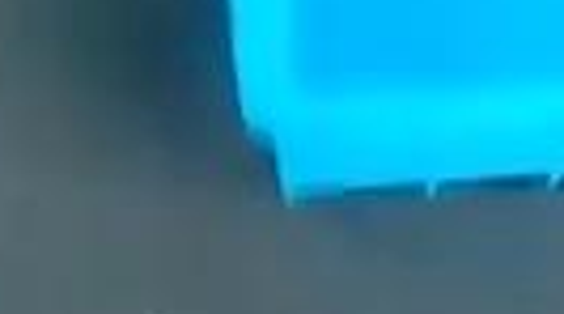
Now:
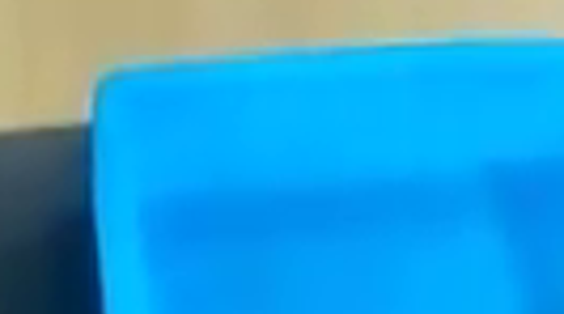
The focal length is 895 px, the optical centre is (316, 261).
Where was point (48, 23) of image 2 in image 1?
out of view
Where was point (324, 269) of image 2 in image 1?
out of view
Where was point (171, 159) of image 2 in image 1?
out of view
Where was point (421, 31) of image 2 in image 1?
out of view
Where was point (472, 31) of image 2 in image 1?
out of view
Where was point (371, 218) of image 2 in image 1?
out of view
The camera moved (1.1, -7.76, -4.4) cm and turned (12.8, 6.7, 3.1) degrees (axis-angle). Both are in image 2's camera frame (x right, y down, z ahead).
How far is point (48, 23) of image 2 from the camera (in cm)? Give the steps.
Same point in image 1: out of view, so can't triangulate
Depth ≈ 125.0 cm
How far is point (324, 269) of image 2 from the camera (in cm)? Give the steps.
Same point in image 1: out of view, so can't triangulate
Depth ≈ 32.6 cm
